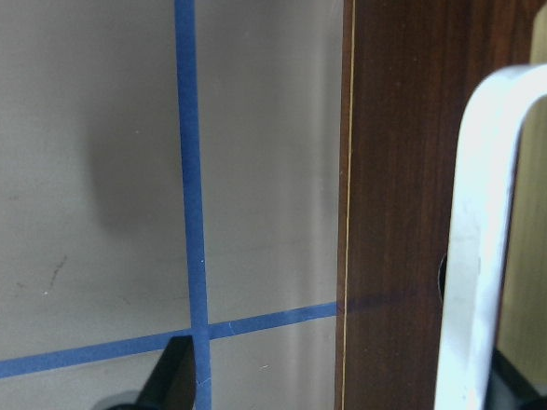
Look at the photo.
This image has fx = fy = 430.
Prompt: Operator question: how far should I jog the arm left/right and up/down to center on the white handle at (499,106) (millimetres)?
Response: right by 46 millimeters and up by 84 millimeters

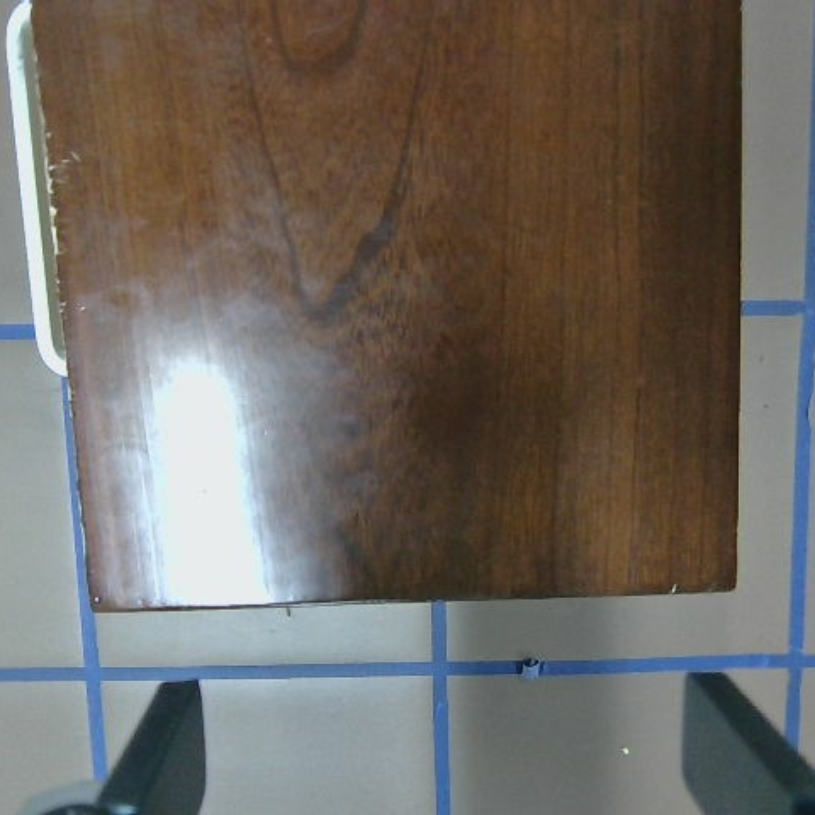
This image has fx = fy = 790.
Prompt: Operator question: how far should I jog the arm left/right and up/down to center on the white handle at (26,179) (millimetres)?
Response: left by 170 millimeters and up by 138 millimeters

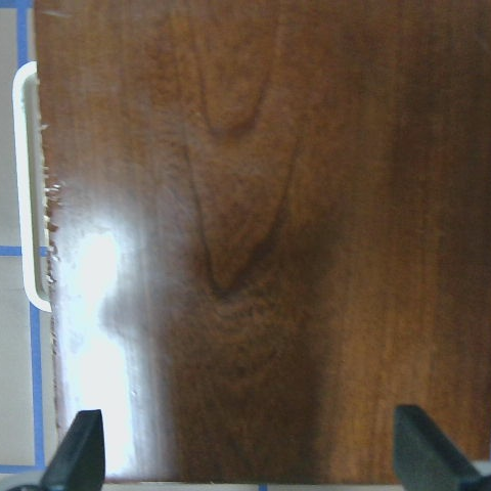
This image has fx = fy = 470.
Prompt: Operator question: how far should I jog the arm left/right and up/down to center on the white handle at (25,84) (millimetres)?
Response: left by 132 millimeters and up by 145 millimeters

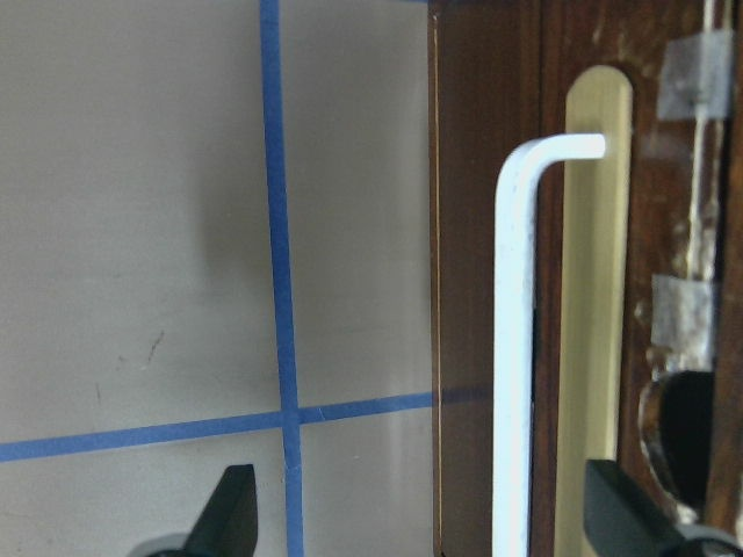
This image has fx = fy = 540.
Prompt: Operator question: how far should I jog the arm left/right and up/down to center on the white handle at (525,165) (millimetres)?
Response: right by 32 millimeters and up by 91 millimeters

